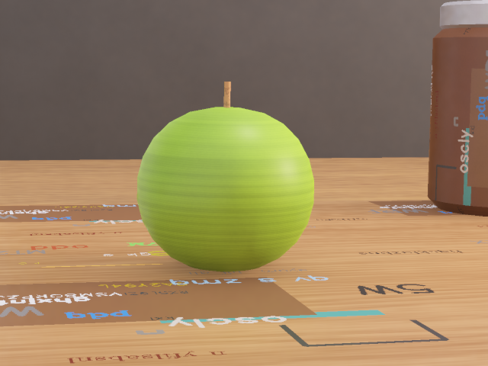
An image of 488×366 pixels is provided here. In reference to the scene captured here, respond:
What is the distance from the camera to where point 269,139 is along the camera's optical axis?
41.4cm

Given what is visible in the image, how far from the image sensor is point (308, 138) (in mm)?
1020

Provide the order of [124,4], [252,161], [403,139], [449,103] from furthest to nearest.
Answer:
[403,139] > [124,4] > [449,103] > [252,161]

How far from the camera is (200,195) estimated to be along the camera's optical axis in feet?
1.327

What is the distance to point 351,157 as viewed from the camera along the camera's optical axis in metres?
1.034

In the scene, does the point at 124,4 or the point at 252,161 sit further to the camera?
the point at 124,4

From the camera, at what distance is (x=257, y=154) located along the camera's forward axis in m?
0.408

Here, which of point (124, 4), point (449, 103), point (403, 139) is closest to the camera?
point (449, 103)

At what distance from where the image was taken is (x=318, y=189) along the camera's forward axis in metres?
0.761

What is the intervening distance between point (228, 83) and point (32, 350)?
0.157 m

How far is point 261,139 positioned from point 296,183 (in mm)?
21

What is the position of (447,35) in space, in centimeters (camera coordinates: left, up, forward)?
(-11.3, 8.2, 62.1)

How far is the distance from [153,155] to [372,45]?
25.10 inches

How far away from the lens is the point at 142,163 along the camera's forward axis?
43.0 centimetres

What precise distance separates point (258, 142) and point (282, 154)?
0.035 feet

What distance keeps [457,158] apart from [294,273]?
211 millimetres

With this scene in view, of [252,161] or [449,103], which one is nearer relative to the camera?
[252,161]

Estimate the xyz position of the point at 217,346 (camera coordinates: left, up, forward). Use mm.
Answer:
(8, -47, 320)

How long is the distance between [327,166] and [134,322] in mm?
603

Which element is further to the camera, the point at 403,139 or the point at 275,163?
the point at 403,139

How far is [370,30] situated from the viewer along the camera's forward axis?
102.6 centimetres

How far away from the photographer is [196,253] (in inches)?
16.36

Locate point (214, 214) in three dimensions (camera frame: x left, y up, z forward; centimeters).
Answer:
(1.1, -1.2, 40.5)
